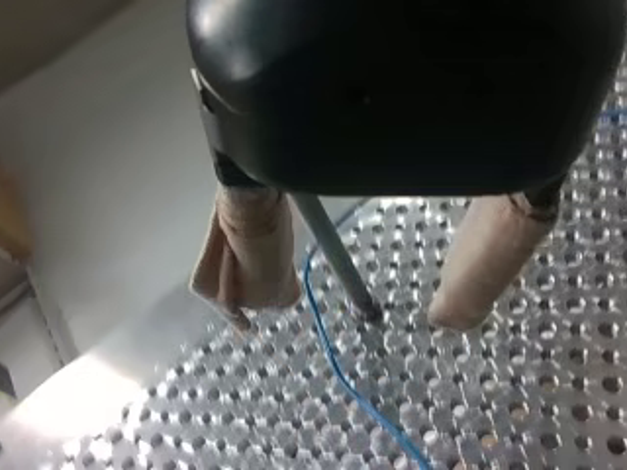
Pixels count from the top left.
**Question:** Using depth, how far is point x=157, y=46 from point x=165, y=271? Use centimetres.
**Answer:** 97.7 centimetres.

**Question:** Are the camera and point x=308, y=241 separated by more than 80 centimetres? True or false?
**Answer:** False.

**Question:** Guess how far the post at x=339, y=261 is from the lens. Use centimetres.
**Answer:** 30.5 centimetres.

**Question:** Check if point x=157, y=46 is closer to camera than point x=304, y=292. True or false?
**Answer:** False.

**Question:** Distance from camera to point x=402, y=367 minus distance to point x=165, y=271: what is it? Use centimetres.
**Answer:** -109.4 centimetres.

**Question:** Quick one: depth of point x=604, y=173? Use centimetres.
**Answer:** 34.0 centimetres.

